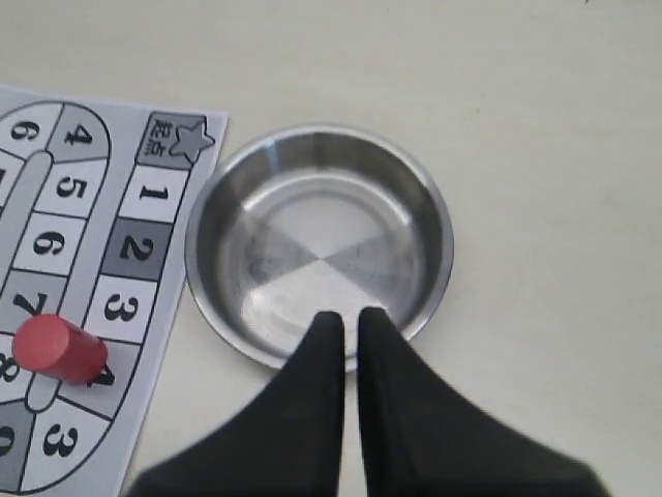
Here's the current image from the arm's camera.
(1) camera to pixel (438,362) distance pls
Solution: 34.8 cm
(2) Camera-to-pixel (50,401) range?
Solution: 34.2 cm
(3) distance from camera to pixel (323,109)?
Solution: 43.6 cm
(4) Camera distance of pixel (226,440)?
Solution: 6.4 cm
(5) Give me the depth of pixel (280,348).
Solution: 35.0 cm
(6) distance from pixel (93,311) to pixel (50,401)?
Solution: 6.3 cm
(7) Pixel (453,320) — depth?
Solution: 36.0 cm
